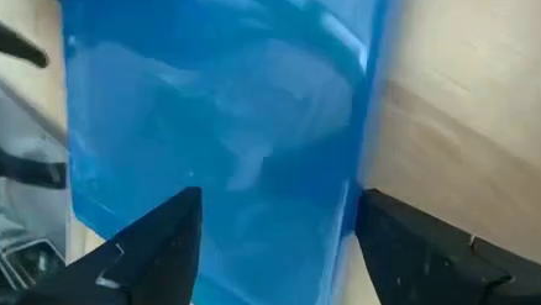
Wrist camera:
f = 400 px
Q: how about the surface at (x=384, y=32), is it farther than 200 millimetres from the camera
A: No.
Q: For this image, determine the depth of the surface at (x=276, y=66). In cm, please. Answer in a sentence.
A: The range from the camera to the surface at (x=276, y=66) is 12 centimetres.
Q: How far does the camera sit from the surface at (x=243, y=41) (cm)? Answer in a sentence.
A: The camera is separated from the surface at (x=243, y=41) by 12 centimetres.
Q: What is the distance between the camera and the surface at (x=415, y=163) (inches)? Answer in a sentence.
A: From where the picture was taken, the surface at (x=415, y=163) is about 4 inches away.
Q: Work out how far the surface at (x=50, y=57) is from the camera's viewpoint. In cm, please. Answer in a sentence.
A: The camera is separated from the surface at (x=50, y=57) by 19 centimetres.
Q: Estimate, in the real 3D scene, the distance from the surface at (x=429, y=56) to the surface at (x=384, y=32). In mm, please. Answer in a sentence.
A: Going straight from the surface at (x=429, y=56) to the surface at (x=384, y=32) covers 12 millimetres.
